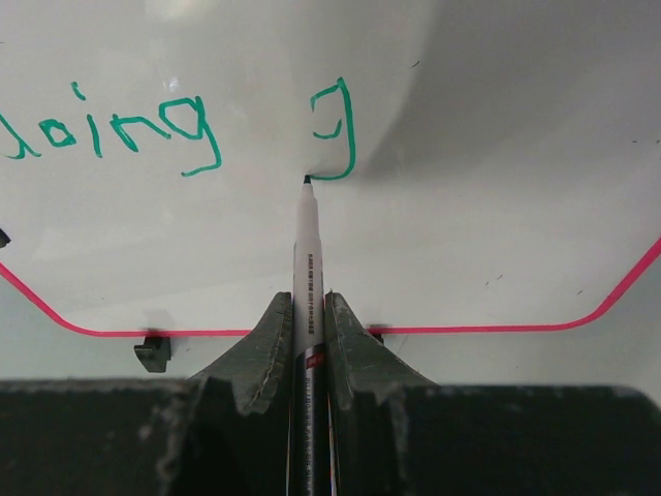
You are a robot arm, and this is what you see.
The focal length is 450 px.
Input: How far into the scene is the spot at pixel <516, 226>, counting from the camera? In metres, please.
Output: about 0.211 metres
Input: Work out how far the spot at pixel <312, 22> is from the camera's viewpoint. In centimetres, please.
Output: about 13.4 centimetres
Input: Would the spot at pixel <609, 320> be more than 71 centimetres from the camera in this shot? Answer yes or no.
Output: no
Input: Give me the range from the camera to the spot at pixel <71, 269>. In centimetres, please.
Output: about 24.1 centimetres
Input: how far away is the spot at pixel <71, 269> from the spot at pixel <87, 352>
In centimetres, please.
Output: about 11.7 centimetres
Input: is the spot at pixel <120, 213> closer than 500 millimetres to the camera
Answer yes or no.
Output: yes
